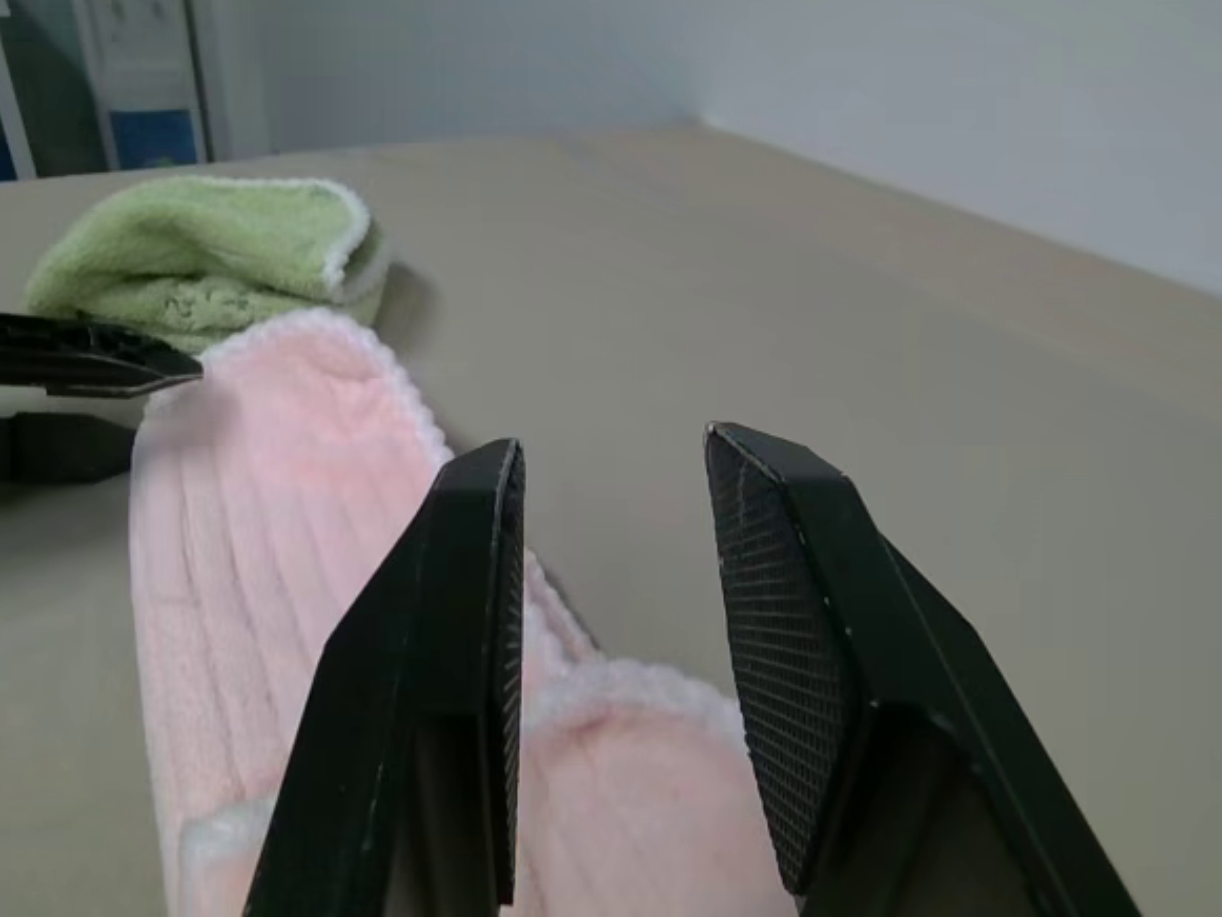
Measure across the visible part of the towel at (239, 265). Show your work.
Actual size ≈ 15.5 cm
Edges: (38, 265), (388, 265)
Size in the image = 388 - 38 = 350 px
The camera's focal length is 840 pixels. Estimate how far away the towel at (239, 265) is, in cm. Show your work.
Depth = focal length * actual size / size in the image = 840 * 15.5 / 350 = 37.2 cm
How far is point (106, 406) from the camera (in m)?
0.32
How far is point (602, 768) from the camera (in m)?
0.19
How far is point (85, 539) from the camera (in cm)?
27.1
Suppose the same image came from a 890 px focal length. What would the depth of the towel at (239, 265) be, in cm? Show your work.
Depth = focal length * actual size / size in the image = 890 * 15.5 / 350 = 39.4 cm
